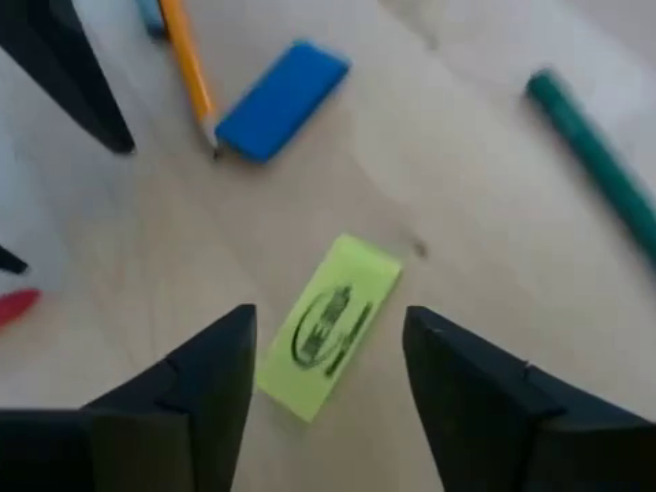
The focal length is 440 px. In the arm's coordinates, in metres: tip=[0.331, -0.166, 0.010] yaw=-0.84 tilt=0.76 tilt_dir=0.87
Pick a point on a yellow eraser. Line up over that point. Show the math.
Yellow eraser: at (330, 327)
Where the gripper would land: (338, 341)
Error right in the image ≈ -0.002 m
Error up in the image ≈ 0.005 m
Image right, in the arm's axes = (cos(yaw), sin(yaw)) = (cos(-0.84), sin(-0.84)) = (0.667, -0.745)
Image up, in the arm's axes = (-sin(yaw), cos(yaw)) = (0.745, 0.667)
Move = error right × image right + error up × image up = -0.002 × (0.667, -0.745) + 0.005 × (0.745, 0.667) = (0.002, 0.005) m
New position = tip + move = (0.331, -0.166) + (0.002, 0.005) = (0.333, -0.161) m
Length of the move = √(0.002² + 0.005²) = 0.005 m
Lined up before the move (within 0.02 m)? 0.005 < 0.02, so yes
